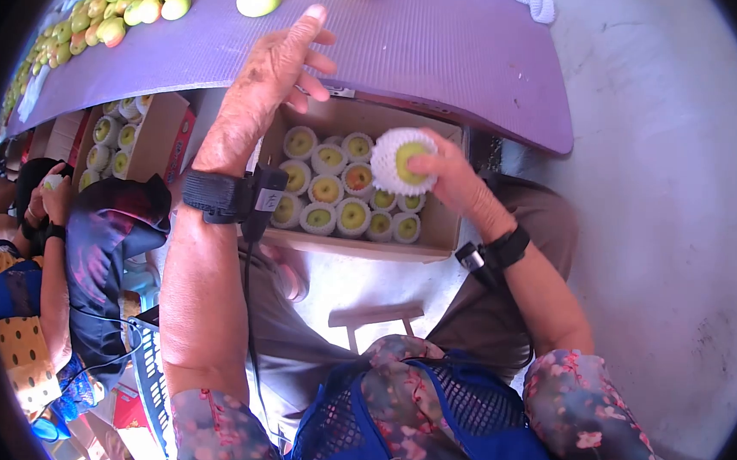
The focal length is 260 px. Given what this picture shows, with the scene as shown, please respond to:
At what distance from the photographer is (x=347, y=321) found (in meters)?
0.683

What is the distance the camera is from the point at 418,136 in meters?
0.279

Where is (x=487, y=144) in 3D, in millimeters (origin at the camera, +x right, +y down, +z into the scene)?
(339, -246, 673)

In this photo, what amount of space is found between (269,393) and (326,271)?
17.75 inches

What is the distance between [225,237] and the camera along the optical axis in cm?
18.3

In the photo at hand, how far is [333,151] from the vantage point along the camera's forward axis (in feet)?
1.941

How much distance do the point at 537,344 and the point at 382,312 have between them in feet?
1.582

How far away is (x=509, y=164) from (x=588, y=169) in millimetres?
248

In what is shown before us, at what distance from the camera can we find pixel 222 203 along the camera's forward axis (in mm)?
161

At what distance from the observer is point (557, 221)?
11.72 inches

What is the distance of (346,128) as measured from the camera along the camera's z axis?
22.50 inches

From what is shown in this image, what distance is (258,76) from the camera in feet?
0.490

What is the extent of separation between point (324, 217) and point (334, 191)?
0.068 metres

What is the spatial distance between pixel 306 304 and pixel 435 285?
373 mm

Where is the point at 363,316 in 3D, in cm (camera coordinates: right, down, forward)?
(-1.5, 23.7, 69.3)

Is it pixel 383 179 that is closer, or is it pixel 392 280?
pixel 383 179

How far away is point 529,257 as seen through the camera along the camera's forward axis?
0.263 metres

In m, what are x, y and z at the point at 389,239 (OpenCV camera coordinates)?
(0.054, 0.025, 0.676)

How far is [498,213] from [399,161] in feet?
0.420
